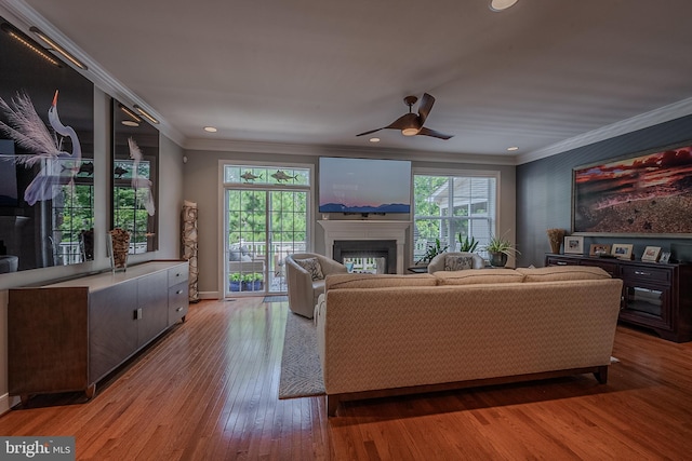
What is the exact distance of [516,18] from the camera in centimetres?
195

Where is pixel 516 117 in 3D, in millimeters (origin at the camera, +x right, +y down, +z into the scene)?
(2155, -1437, 3727)

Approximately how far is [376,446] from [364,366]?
41 centimetres

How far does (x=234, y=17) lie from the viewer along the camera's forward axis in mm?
1960

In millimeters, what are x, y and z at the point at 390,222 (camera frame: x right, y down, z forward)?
(796, -134, 5227)

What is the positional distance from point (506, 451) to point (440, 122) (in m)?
3.57

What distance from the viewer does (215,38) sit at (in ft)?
7.16

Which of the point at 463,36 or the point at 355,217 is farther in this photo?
the point at 355,217

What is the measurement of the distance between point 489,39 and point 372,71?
945 mm

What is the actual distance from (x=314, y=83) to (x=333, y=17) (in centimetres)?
93

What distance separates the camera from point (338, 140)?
4773 mm

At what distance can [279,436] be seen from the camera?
65.7 inches

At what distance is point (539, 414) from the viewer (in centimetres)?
187

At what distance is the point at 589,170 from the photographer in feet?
14.3

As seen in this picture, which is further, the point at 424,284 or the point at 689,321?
the point at 689,321

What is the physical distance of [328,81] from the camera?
282cm

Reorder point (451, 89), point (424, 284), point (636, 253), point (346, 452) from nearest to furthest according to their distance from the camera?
point (346, 452) → point (424, 284) → point (451, 89) → point (636, 253)

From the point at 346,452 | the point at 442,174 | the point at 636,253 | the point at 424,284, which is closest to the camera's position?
the point at 346,452

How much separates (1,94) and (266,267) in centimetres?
367

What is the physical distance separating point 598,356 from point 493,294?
1047 millimetres

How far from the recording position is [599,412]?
1.88 meters

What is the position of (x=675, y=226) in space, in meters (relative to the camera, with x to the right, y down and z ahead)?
(3.78, -0.05, 3.38)

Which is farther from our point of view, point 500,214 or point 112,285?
point 500,214
